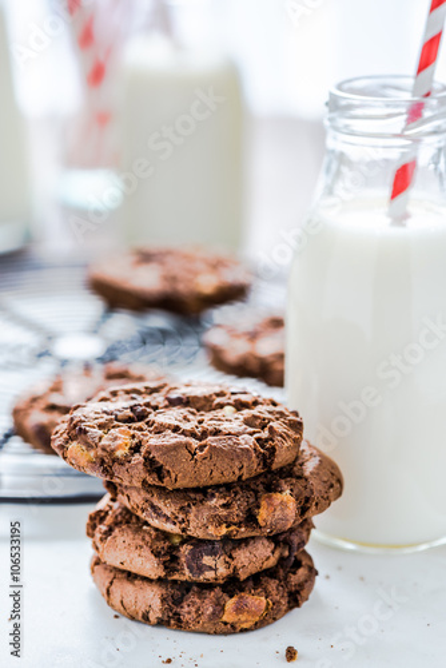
farther from camera (point 76,484 vs the chocolate cookie at pixel 178,436):
point 76,484
sensor-to-point 152,556 distance:
0.445 m
the chocolate cookie at pixel 178,436 to point 152,556 dist:
0.037 m
point 425,210 observed depth:
0.483 m
range point 92,433 to point 76,484:
0.098 m
point 92,433 camera range:
0.444 m
